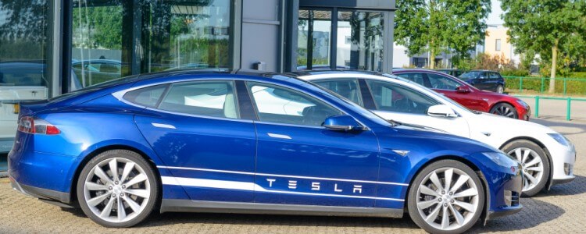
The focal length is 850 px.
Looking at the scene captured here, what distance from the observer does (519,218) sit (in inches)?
328

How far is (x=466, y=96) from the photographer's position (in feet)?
67.0

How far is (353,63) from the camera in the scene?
60.4ft

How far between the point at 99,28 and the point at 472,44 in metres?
47.1

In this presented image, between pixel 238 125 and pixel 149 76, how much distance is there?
103cm

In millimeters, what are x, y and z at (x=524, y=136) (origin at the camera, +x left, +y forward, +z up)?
(-2712, 9953, -224)

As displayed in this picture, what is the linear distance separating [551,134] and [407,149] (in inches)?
140

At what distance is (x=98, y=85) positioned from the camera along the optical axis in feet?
24.9

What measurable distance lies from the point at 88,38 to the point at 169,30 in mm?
1467

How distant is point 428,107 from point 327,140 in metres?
3.18

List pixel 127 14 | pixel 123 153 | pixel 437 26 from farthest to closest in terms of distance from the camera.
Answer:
pixel 437 26 → pixel 127 14 → pixel 123 153

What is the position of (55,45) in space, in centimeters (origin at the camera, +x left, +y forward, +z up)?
(293, 1045, 88)

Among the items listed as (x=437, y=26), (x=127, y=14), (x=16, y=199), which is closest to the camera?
(x=16, y=199)

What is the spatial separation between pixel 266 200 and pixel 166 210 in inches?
33.6

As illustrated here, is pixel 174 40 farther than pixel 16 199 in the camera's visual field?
Yes

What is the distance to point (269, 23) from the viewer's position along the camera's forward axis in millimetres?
13922

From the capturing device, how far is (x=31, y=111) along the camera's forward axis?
283 inches

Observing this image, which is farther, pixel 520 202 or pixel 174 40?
pixel 174 40

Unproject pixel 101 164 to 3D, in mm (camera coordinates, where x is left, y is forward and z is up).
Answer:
(1568, 6977, -394)

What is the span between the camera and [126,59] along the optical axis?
37.9ft

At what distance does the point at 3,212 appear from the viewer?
7762mm

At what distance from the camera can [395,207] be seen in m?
7.20

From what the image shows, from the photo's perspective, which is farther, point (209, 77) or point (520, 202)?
point (520, 202)
